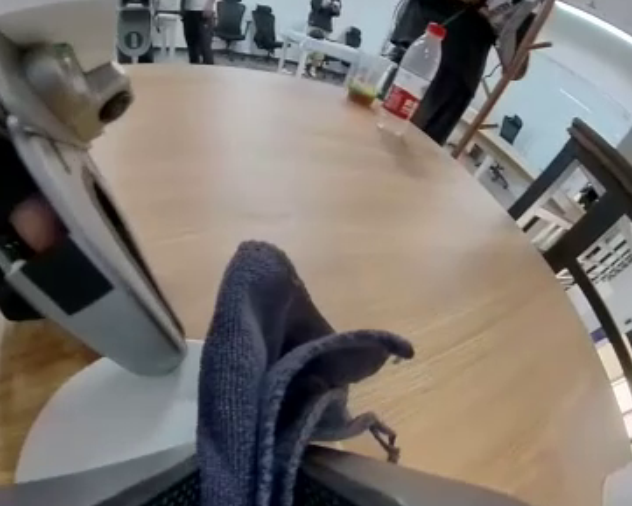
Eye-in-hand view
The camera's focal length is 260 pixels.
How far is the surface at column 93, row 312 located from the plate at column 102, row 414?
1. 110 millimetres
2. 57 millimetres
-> 2.
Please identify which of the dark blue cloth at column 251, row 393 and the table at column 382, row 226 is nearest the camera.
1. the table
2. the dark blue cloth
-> 2.
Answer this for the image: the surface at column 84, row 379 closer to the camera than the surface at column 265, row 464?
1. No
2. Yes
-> 1.
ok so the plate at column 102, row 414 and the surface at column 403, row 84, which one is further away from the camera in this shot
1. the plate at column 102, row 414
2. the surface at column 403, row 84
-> 2.
